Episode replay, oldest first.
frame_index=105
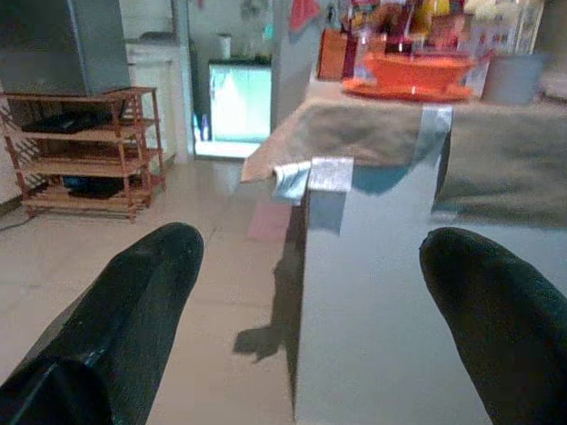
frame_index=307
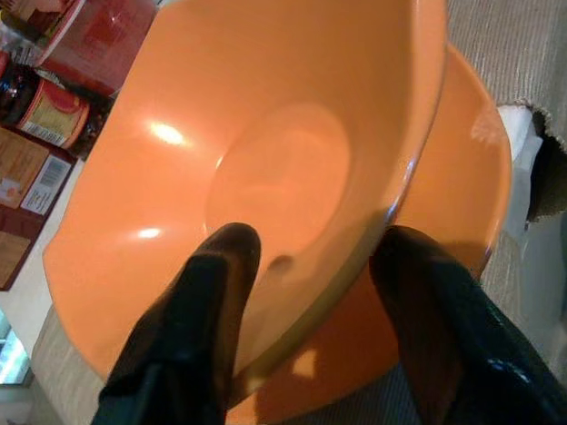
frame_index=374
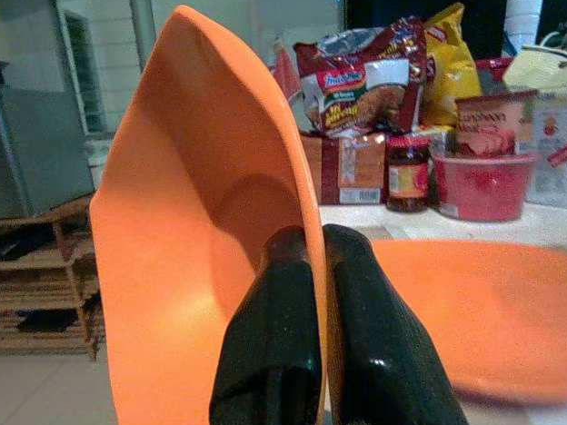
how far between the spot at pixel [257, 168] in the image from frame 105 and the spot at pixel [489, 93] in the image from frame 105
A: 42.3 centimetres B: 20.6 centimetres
A
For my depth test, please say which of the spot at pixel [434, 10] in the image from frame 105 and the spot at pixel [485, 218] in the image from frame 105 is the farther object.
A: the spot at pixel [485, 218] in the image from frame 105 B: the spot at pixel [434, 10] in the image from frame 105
B
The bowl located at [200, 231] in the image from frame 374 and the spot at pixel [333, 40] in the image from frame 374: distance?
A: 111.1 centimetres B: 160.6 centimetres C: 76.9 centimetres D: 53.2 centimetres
D
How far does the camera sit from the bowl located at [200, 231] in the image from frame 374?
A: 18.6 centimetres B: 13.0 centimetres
A
